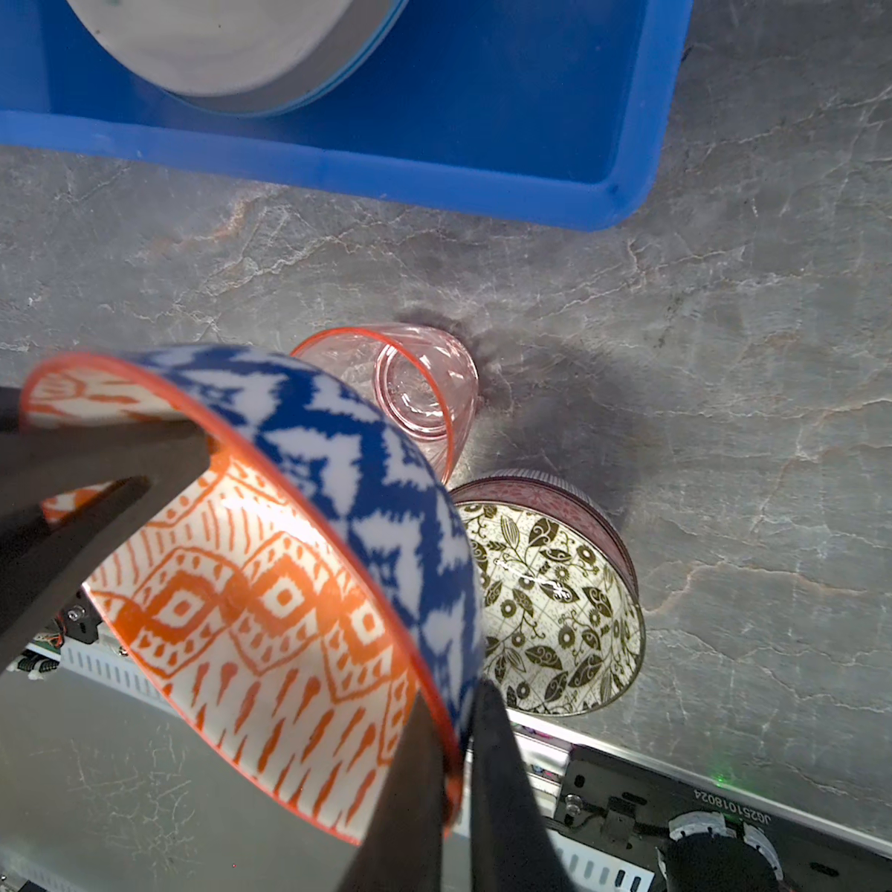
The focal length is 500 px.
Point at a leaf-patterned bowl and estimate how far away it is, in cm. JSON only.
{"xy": [566, 633], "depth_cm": 26.5}
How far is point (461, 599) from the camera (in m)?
0.084
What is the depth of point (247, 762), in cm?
13.4
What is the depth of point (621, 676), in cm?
22.3
